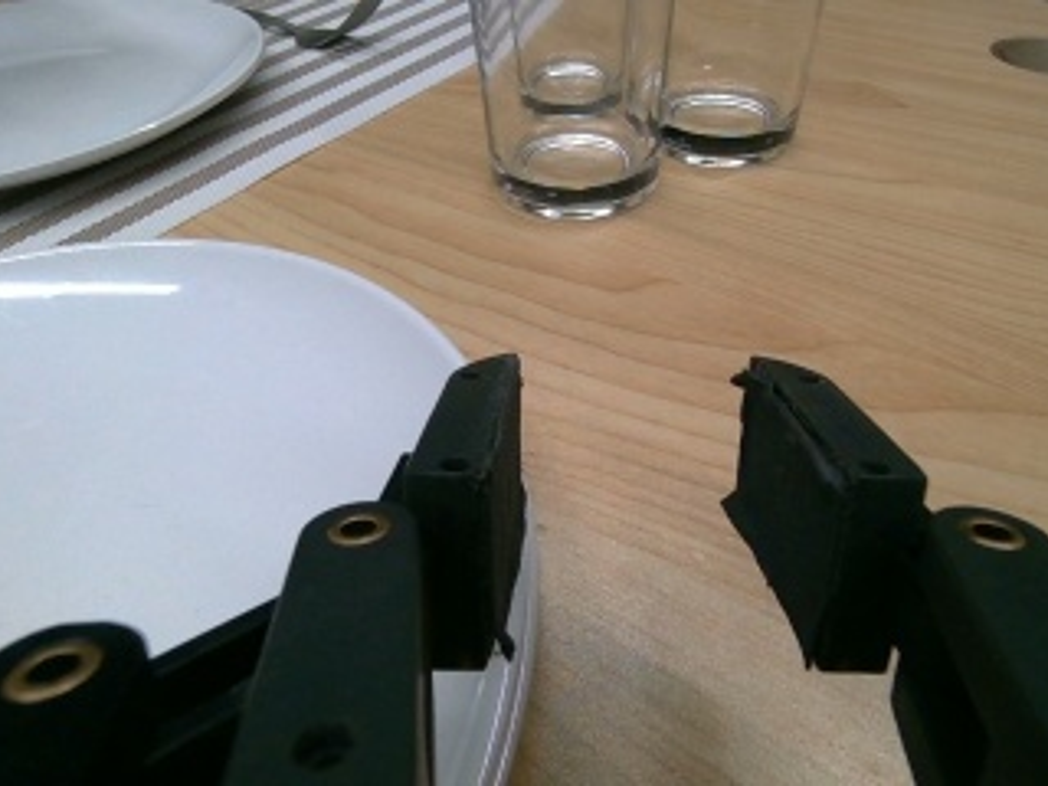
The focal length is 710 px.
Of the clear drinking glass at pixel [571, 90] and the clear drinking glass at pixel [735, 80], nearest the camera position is the clear drinking glass at pixel [571, 90].
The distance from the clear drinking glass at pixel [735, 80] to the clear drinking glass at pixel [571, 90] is 6.6 centimeters.
